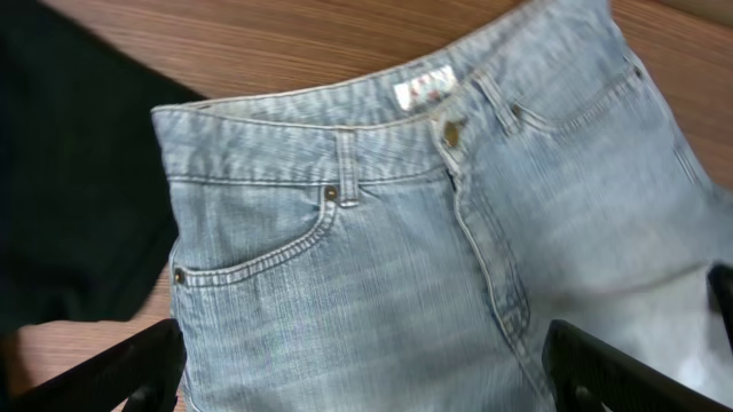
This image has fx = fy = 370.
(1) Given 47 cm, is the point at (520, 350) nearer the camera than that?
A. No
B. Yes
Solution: B
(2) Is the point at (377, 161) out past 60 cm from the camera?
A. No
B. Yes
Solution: A
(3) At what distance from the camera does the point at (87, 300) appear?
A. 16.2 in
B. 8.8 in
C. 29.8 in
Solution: B
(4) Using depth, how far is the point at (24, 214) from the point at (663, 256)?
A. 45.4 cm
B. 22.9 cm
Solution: A
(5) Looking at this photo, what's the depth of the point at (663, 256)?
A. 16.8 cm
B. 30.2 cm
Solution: B
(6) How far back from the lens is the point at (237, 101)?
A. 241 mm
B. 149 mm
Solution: A
